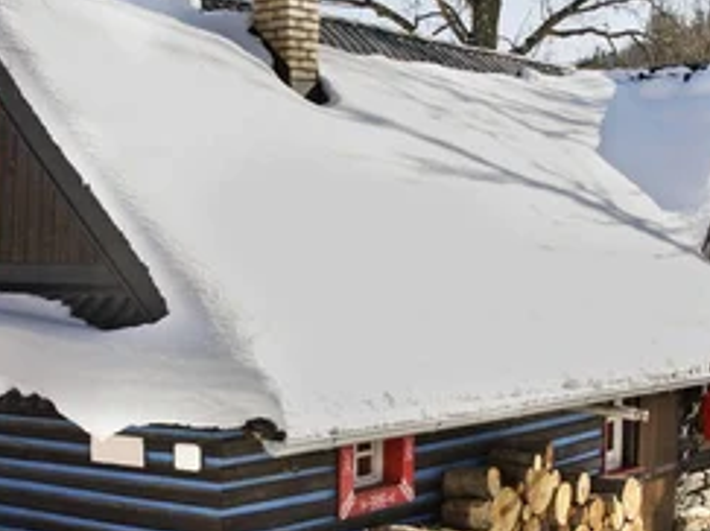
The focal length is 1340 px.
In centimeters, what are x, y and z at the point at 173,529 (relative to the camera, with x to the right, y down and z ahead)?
(-135, 197, 990)

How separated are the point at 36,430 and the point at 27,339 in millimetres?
934

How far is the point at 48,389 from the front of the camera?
9787mm

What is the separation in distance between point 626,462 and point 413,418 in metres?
6.72

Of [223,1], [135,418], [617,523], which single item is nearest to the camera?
[135,418]

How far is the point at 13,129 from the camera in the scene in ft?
37.5

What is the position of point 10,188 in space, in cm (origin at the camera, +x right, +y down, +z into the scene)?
(-300, -67, 1151)

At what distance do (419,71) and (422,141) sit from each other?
3.00m

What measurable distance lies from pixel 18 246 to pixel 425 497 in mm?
4128

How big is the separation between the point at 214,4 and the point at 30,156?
478 cm

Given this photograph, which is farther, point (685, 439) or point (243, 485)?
point (685, 439)

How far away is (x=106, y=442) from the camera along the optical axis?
33.5 feet

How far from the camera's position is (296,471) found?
10327mm

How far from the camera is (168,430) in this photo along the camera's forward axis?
32.2 ft

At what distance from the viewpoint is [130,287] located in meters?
10.1

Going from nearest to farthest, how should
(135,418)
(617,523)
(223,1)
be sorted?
(135,418), (617,523), (223,1)

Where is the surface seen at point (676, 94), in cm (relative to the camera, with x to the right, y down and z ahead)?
(496, -265, 2138)

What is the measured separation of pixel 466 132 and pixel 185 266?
7.03 metres

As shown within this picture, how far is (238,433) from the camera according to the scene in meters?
9.70

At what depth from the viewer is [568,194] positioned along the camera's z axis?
16509 millimetres

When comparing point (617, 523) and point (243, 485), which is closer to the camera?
point (243, 485)

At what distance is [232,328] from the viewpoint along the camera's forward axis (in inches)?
373

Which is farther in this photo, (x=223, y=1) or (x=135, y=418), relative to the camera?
(x=223, y=1)
